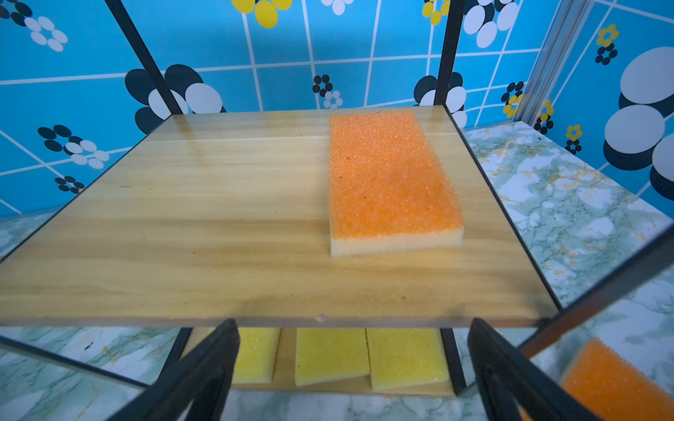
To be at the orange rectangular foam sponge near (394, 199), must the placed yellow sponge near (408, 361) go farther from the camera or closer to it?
Closer.

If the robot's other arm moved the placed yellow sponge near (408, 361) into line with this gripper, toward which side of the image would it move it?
Left.

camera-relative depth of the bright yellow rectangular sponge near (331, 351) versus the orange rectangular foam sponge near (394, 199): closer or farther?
Farther.

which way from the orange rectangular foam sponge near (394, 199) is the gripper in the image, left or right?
Left.

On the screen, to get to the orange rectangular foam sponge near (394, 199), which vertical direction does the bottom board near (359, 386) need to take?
Up.

